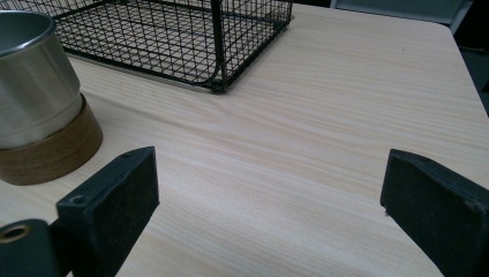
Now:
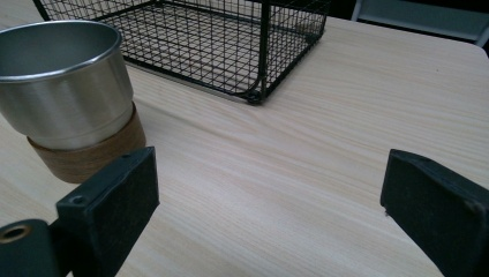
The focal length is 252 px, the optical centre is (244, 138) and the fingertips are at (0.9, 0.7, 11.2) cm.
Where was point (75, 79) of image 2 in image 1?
[2, 67]
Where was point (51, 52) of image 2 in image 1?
out of view
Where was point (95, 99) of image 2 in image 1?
[30, 90]
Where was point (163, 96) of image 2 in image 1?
[124, 91]
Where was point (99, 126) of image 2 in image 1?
[40, 120]
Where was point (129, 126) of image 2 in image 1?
[78, 120]
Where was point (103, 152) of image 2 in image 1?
[49, 150]
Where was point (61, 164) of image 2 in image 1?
[3, 165]
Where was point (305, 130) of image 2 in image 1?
[269, 116]
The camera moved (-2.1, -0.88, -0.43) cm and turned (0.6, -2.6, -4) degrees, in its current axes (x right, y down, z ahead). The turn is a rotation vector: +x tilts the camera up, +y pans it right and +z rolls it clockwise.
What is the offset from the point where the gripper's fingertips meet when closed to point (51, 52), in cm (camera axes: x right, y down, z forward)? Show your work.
Match in image 1: out of view, so can't triangulate
Depth ≈ 17.5 cm
Right of the camera ≈ -13.6 cm
Down from the camera ≈ -6.0 cm
Offset = (right, down, depth) − fingertips = (-13.6, -6.0, 17.5) − (0.9, 0.7, 11.2) = (-14.5, -6.7, 6.3) cm
Between the fingers? no
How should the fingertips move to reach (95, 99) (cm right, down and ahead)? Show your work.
Match in image 1: (30, 90)
Lens distortion: small
Corrected for the turn = (30, 90) rotated by (-0.6, 2.6, 4) degrees = (53, 81)
Parallax in x = 53 − 95 = -42 px
Pixels from centre = 53 − 244 = -191 px
Depth = (focal length × move right − pixels from centre × move ahead) ÷ parallax = (252 × (-2.1) − (-191) × (-0.43)) ÷ (-42) = (-529.2 − 82.13) ÷ (-42) = -611.33 ÷ (-42) = 14.6 cm
Right of the camera = (x − centre x) × depth ÷ focal length = (95 − 244) × 14.6 ÷ 252 = -8.6 cm
Down from the camera = (y − centre y) × depth ÷ focal length = (99 − 138) × 14.6 ÷ 252 = -2.3 cm
Offset = (right, down, depth) − fingertips = (-8.6, -2.3, 14.6) − (0.9, 0.7, 11.2) = (-9.5, -3.0, 3.4) cm
Between the fingers? no
